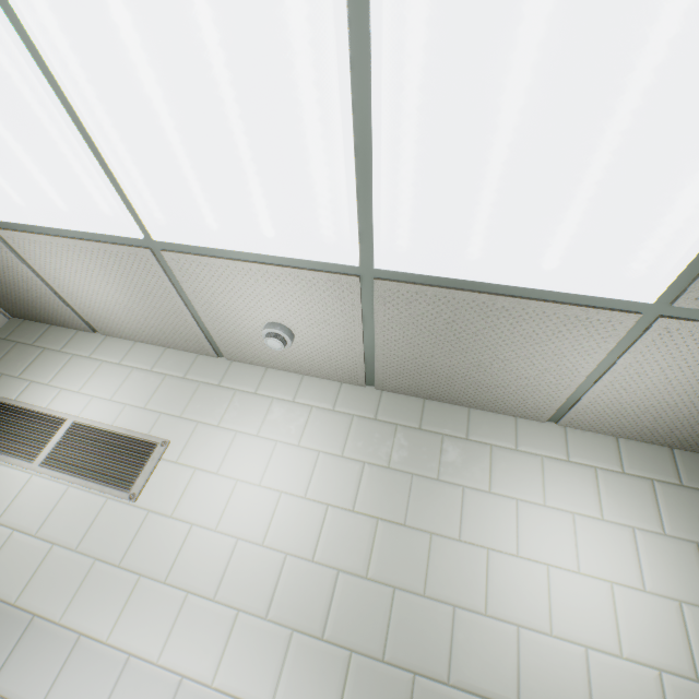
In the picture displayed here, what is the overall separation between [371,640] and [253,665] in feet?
1.57

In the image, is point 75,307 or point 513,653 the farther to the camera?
point 75,307

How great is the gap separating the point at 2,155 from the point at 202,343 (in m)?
1.19

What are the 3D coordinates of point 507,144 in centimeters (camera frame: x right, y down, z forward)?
(41, -53, 91)

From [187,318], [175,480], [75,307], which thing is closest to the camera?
[175,480]

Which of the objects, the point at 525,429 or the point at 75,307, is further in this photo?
the point at 75,307

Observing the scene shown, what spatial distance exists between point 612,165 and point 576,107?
183mm

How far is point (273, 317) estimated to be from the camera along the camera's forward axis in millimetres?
1783

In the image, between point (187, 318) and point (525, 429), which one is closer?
point (525, 429)

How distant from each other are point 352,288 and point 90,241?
1.31m

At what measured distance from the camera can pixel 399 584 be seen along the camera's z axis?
1515 mm

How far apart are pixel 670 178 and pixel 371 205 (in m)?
0.78

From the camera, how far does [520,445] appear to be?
6.04 feet

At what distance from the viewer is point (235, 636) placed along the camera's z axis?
1.45 m

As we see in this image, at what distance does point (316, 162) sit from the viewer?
42.4 inches

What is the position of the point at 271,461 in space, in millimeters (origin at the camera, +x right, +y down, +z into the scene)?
(-419, 601, 1875)

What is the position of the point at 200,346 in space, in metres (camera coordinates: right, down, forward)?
(-0.96, -0.02, 2.25)

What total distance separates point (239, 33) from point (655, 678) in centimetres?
248

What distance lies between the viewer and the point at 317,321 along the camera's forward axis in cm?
172

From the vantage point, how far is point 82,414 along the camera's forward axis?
212 centimetres

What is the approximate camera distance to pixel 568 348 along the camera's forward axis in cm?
142

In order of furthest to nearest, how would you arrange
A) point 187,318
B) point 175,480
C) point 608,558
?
point 187,318 > point 175,480 > point 608,558

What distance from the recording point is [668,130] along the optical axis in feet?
2.62
